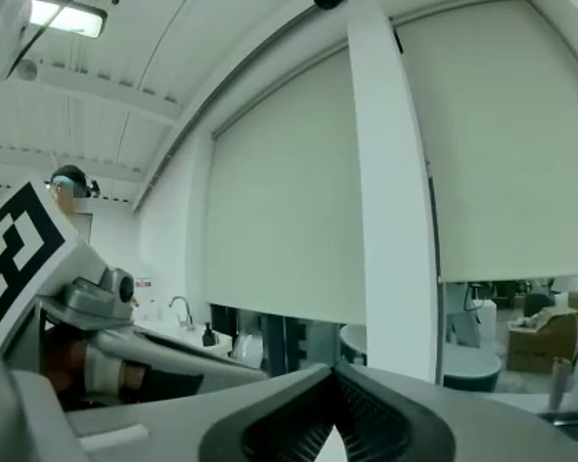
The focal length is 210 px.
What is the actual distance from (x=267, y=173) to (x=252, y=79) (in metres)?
0.762

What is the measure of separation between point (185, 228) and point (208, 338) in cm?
95.9

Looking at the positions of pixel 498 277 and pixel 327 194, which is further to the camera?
pixel 327 194

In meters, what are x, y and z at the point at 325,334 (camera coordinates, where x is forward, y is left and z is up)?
(1.678, -0.299, -0.905)

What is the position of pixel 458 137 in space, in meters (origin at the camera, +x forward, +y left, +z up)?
(0.585, -0.583, 0.369)

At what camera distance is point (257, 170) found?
1.354 metres

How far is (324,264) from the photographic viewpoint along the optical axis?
89.3cm

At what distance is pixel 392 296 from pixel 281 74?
154.1 centimetres

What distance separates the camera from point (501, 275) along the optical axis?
1.376 feet

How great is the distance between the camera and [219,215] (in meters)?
1.649

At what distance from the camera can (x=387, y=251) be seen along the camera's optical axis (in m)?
0.571

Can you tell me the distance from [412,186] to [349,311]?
0.535 m

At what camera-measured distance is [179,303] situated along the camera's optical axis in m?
1.523

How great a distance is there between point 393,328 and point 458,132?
73.7cm

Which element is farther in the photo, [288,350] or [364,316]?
[288,350]

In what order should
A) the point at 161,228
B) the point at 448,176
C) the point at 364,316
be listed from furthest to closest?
the point at 161,228, the point at 364,316, the point at 448,176

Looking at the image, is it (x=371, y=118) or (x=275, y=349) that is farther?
(x=275, y=349)

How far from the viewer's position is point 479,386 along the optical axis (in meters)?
0.665

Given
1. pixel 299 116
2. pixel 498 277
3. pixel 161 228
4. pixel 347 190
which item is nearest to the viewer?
pixel 498 277

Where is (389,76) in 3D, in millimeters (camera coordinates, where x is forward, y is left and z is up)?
(672, -346, 612)

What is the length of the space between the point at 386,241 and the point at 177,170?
7.308ft

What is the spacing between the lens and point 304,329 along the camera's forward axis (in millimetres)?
1493

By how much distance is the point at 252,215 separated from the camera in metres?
1.324
